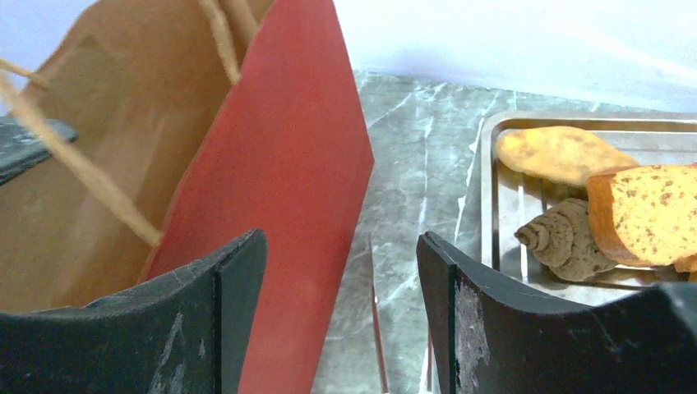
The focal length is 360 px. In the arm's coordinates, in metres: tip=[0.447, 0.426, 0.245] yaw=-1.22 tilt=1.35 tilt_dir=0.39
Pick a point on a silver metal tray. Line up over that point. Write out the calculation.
Silver metal tray: at (654, 135)
Going straight down, the gripper lands at: (389, 320)
Error right in the image ≈ 0.299 m
Error up in the image ≈ 0.183 m
Image right, in the arm's axes = (cos(yaw), sin(yaw)) = (cos(-1.22), sin(-1.22)) = (0.344, -0.939)
Image up, in the arm's axes = (-sin(yaw), cos(yaw)) = (0.939, 0.344)
Move = error right × image right + error up × image up = 0.299 × (0.344, -0.939) + 0.183 × (0.939, 0.344) = (0.275, -0.218) m
New position = tip + move = (0.447, 0.426) + (0.275, -0.218) = (0.722, 0.208) m
Distance to move = √(0.275² + (-0.218)²) = 0.351 m
Lined up before the move (within 0.02 m)? 0.351 ≥ 0.02, so no
